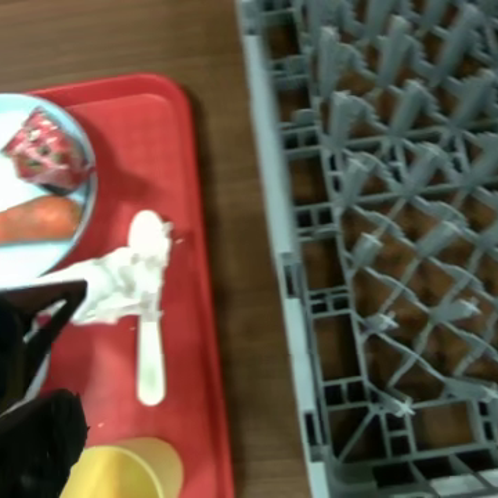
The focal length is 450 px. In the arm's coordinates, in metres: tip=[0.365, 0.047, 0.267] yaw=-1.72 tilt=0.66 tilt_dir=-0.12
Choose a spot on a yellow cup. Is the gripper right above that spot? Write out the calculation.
Yellow cup: pixel (121, 469)
Going straight down, the gripper lands at: (296, 375)
Error right in the image ≈ -0.137 m
Error up in the image ≈ -0.076 m
Image right, in the arm's axes = (cos(yaw), sin(yaw)) = (cos(-1.72), sin(-1.72)) = (-0.149, -0.989)
Image up, in the arm's axes = (-sin(yaw), cos(yaw)) = (0.989, -0.149)
Move = error right · image right + error up · image up = -0.137 · (-0.149, -0.989) + (-0.076) · (0.989, -0.149) = (-0.055, 0.147) m
New position = tip + move = (0.365, 0.047) + (-0.055, 0.147) = (0.310, 0.194) m
Length of the move = √((-0.055)² + 0.147²) = 0.157 m
Lined up (within 0.02 m)? 0.157 ≥ 0.02, so no
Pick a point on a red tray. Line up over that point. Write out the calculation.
Red tray: pixel (130, 109)
Going straight down, the gripper lands at: (296, 375)
Error right in the image ≈ -0.157 m
Error up in the image ≈ 0.233 m
Image right, in the arm's axes = (cos(yaw), sin(yaw)) = (cos(-1.72), sin(-1.72)) = (-0.149, -0.989)
Image up, in the arm's axes = (-sin(yaw), cos(yaw)) = (0.989, -0.149)
Move = error right · image right + error up · image up = -0.157 · (-0.149, -0.989) + 0.233 · (0.989, -0.149) = (0.254, 0.121) m
New position = tip + move = (0.365, 0.047) + (0.254, 0.121) = (0.619, 0.168) m
Length of the move = √(0.254² + 0.121²) = 0.281 m
Lined up before the move (within 0.02 m)? 0.281 ≥ 0.02, so no
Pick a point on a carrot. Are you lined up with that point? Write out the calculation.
Carrot: pixel (40, 220)
Going straight down, the gripper lands at: (296, 375)
Error right in the image ≈ -0.205 m
Error up in the image ≈ 0.114 m
Image right, in the arm's axes = (cos(yaw), sin(yaw)) = (cos(-1.72), sin(-1.72)) = (-0.149, -0.989)
Image up, in the arm's axes = (-sin(yaw), cos(yaw)) = (0.989, -0.149)
Move = error right · image right + error up · image up = -0.205 · (-0.149, -0.989) + 0.114 · (0.989, -0.149) = (0.143, 0.186) m
New position = tip + move = (0.365, 0.047) + (0.143, 0.186) = (0.508, 0.233) m
Length of the move = √(0.143² + 0.186²) = 0.235 m
Lined up (within 0.02 m)? 0.235 ≥ 0.02, so no
